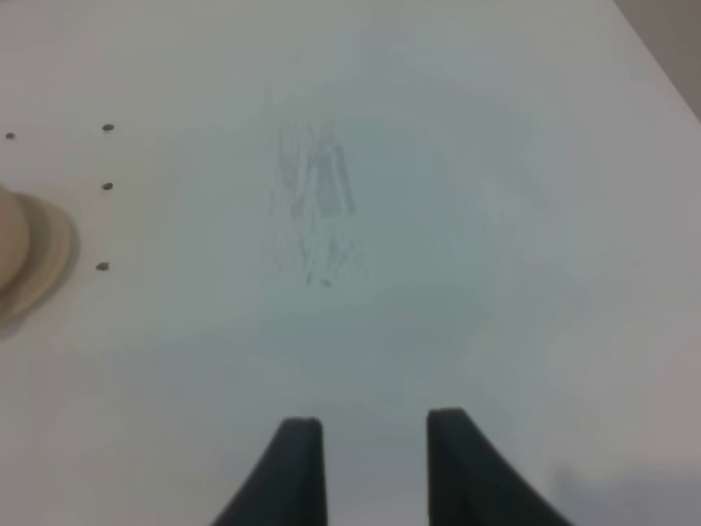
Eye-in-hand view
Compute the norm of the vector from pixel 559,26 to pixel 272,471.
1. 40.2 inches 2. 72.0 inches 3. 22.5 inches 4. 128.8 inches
3. 22.5 inches
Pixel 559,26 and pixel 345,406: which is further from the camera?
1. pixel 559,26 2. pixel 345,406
1. pixel 559,26
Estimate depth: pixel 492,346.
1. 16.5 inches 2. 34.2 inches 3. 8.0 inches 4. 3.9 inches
1. 16.5 inches
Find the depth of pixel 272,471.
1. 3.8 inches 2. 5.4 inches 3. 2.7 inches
1. 3.8 inches
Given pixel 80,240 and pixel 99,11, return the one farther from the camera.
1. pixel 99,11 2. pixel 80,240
1. pixel 99,11
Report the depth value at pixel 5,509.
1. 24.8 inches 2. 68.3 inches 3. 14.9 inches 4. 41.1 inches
3. 14.9 inches
